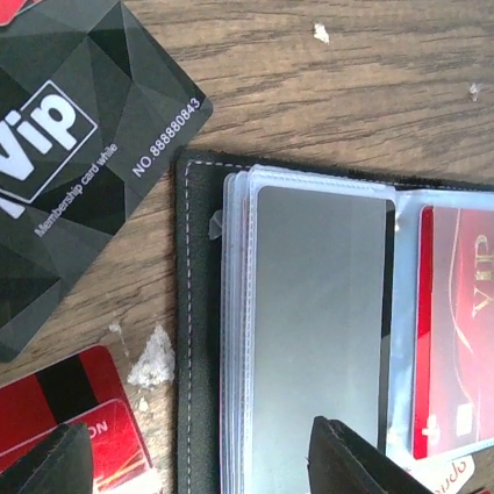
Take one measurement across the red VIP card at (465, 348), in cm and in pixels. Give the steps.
Real span ≈ 8.5 cm
Edges: (462, 446), (471, 209)
Span in the image = √((471 - 462)² + (446 - 209)²) = 237 px
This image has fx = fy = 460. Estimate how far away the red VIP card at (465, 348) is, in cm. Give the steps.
Depth = focal length × real span / span in the image = 460 × 8.5 / 237 = 16.5 cm
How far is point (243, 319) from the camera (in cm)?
11.6
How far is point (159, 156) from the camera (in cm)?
11.8
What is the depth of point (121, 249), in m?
0.116
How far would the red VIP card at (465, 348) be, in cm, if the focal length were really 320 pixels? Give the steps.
Depth = focal length × real span / span in the image = 320 × 8.5 / 237 = 11.5 cm
